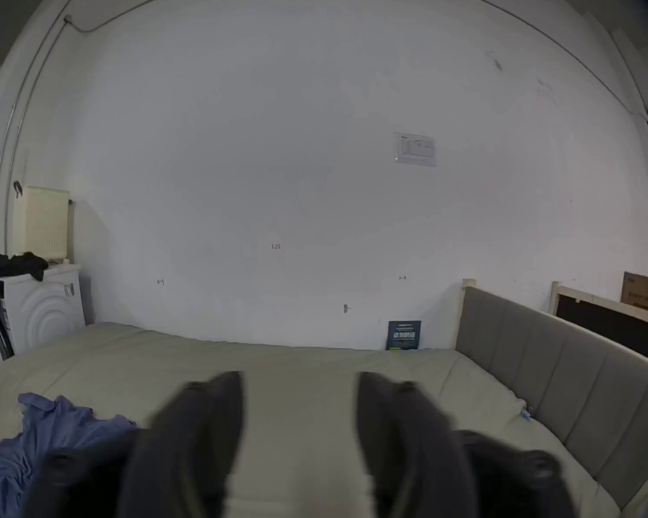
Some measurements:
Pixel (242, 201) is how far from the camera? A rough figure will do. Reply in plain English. Measured from the camera, pixel (242, 201) is 111 cm away.
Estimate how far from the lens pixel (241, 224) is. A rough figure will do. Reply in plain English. Pixel (241, 224) has a depth from the camera of 112 cm.
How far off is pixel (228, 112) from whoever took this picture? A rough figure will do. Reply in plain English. Pixel (228, 112) has a depth from the camera of 107 cm.
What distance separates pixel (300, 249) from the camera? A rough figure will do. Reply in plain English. The camera sees pixel (300, 249) at a depth of 114 cm.
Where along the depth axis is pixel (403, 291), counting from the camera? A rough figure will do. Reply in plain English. Pixel (403, 291) sits 117 cm from the camera.
